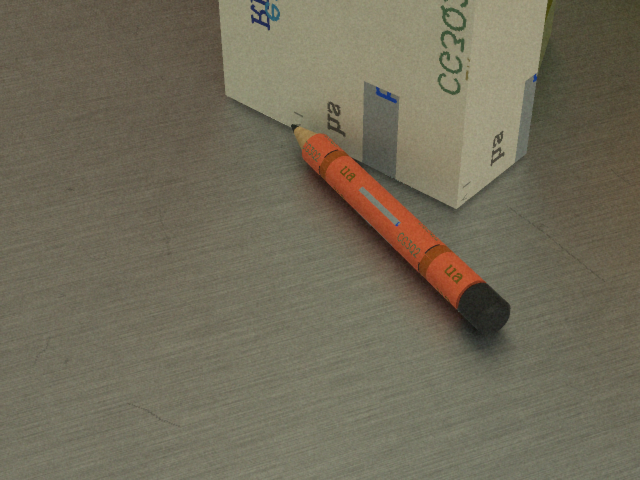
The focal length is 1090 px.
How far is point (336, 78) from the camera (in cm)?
32.9
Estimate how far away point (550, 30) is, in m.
0.40
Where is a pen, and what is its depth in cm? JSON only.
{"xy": [405, 233], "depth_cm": 29.9}
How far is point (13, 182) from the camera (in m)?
0.34
